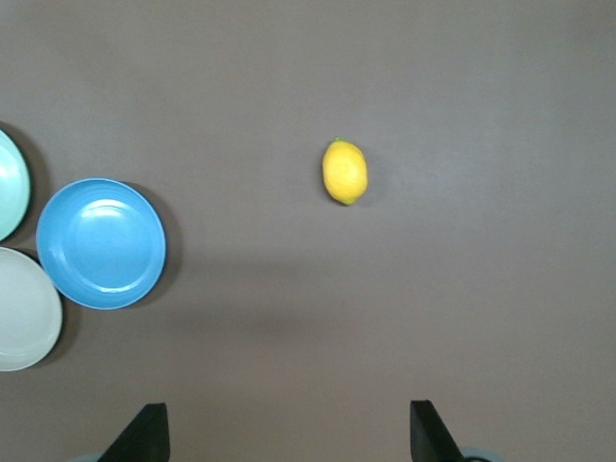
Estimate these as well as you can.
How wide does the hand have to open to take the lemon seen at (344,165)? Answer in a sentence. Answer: The lemon seen at (344,165) is approximately 5.7cm in width.
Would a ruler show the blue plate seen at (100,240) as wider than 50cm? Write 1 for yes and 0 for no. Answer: 0
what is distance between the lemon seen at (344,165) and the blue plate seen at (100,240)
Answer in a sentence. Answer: The actual distance between the lemon seen at (344,165) and the blue plate seen at (100,240) is close to 39.0cm.
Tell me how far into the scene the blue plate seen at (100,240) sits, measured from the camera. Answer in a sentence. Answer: In this image, the depth of the blue plate seen at (100,240) is roughly 62.9cm.
